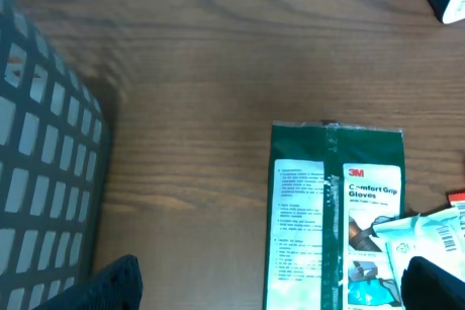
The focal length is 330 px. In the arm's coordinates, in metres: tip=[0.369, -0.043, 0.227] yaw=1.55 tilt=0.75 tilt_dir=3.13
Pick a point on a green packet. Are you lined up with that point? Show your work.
Green packet: pixel (338, 177)
Spot straight below the gripper: (268, 262)
Gap right in the image ~ 0.069 m
Gap up in the image ~ 0.082 m
Image right, in the arm's axes = (cos(yaw), sin(yaw)) = (cos(1.55), sin(1.55)) = (0.021, 1.000)
Image up, in the arm's axes = (-sin(yaw), cos(yaw)) = (-1.000, 0.021)
Move = gap right * image right + gap up * image up = 0.069 * (0.021, 1.000) + 0.082 * (-1.000, 0.021) = (-0.081, 0.071) m
Target = tip + move = (0.369, -0.043) + (-0.081, 0.071) = (0.288, 0.028) m
Distance to move = sqrt((-0.081)**2 + 0.071**2) = 0.108 m
Lined up (within 0.02 m)? 0.108 >= 0.02, so no
